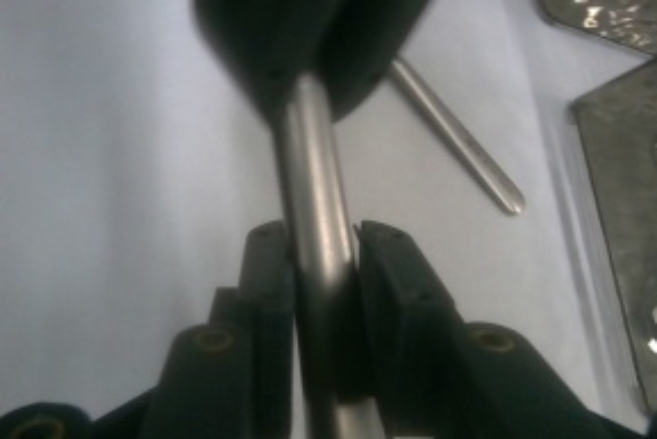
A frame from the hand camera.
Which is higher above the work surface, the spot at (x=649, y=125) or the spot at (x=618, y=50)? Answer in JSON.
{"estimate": "spot at (x=649, y=125)"}
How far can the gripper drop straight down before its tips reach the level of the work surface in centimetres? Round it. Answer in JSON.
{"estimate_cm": 3}
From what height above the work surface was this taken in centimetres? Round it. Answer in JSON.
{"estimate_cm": 13}
